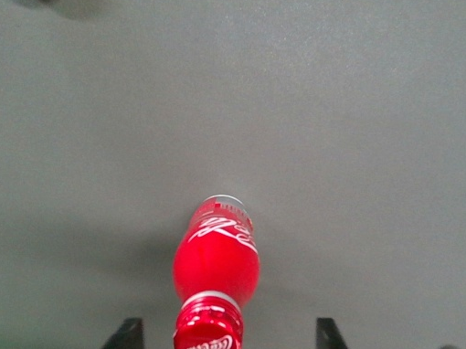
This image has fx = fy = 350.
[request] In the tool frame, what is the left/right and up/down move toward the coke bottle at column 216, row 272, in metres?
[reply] 0.005 metres left, 0.022 metres up
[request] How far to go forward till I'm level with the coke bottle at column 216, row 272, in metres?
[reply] around 0.010 metres
